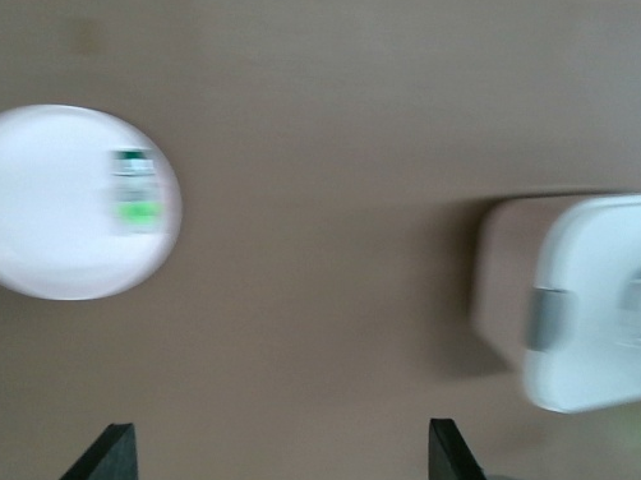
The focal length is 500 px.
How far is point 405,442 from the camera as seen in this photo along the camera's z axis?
68.1 cm

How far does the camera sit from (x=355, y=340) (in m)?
0.613

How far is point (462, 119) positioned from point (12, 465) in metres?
0.630

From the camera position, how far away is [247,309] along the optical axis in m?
0.558

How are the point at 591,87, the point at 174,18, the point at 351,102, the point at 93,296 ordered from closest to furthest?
the point at 174,18, the point at 93,296, the point at 351,102, the point at 591,87

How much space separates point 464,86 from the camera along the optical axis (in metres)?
0.567

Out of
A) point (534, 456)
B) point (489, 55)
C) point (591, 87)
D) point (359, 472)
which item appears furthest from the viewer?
point (534, 456)

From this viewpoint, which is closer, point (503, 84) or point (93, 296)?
point (93, 296)

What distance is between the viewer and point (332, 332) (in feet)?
1.968

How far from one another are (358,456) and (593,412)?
0.404 metres

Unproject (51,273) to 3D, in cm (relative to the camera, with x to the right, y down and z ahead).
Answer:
(-26.4, 3.3, 48.1)

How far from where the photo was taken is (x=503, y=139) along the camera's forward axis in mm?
601

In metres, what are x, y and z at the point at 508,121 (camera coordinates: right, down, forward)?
(0.227, -0.142, 0.597)

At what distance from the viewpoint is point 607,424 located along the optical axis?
31.68 inches

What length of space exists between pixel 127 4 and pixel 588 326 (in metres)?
0.551

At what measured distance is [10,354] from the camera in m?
0.493

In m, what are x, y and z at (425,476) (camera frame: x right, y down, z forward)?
(0.152, 0.343, 0.711)

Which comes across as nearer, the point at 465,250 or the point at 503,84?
the point at 503,84

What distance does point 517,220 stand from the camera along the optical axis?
547 millimetres

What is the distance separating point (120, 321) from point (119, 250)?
0.258 feet

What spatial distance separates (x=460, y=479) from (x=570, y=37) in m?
0.622

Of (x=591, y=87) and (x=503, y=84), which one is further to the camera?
(x=591, y=87)

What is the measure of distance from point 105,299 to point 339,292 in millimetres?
257
